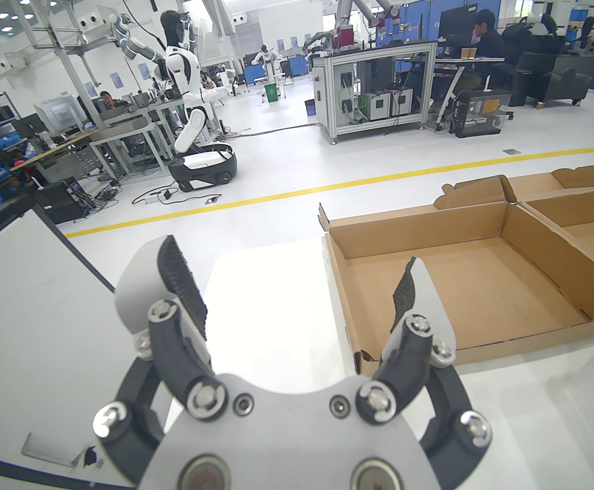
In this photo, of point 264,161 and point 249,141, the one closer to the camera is point 264,161.
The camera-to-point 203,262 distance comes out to 1.6 meters.
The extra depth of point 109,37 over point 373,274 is 2.5 meters.
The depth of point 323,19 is 5.2 meters.
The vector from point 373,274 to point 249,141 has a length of 3.7 meters.
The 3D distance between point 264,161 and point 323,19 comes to 5.1 meters.
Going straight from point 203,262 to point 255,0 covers 6.9 meters.
